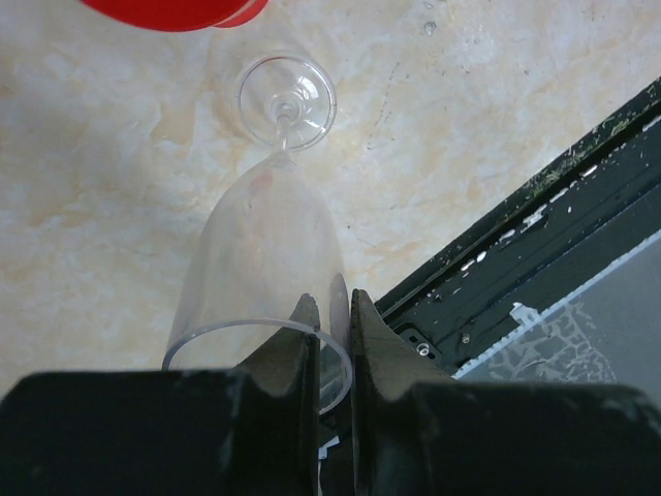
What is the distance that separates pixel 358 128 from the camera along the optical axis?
32.2 centimetres

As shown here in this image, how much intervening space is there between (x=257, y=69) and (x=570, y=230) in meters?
0.332

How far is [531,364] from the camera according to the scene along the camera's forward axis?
481 millimetres

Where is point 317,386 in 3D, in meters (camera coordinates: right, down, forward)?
(-0.005, 0.039, 0.114)

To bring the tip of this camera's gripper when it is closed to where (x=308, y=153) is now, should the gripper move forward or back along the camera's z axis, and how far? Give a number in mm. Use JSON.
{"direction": "forward", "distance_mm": 176}

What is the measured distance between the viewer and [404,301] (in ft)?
1.388

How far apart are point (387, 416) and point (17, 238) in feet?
1.245

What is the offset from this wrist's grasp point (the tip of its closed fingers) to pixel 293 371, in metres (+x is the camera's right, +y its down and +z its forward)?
(-0.009, 0.004, -0.072)

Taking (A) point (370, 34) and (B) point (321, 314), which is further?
(A) point (370, 34)

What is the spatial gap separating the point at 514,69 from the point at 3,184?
404mm

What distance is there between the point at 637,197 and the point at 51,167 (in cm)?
51.9

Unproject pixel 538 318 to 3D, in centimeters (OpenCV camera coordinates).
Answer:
(22.7, 7.8, 44.8)

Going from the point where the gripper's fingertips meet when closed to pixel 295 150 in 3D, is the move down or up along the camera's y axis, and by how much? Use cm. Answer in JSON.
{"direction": "up", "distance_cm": 9.6}

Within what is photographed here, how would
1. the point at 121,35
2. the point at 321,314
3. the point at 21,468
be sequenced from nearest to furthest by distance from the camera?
the point at 21,468
the point at 321,314
the point at 121,35

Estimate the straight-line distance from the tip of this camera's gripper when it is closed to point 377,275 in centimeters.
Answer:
24.8

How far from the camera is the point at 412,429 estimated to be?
0.045 m

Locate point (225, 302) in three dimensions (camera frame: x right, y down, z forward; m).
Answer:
(-0.031, 0.015, 0.114)

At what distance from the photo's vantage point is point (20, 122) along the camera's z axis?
28.2cm

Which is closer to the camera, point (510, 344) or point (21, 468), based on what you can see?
point (21, 468)

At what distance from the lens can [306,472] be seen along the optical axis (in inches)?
3.18

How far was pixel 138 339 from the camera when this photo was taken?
0.385m

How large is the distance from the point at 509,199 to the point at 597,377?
15.07 inches

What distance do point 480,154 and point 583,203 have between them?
126 millimetres

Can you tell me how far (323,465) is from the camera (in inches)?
15.42

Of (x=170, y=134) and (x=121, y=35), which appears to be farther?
(x=170, y=134)

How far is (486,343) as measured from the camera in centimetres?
45.3

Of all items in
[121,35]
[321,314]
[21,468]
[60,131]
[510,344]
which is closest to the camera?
[21,468]
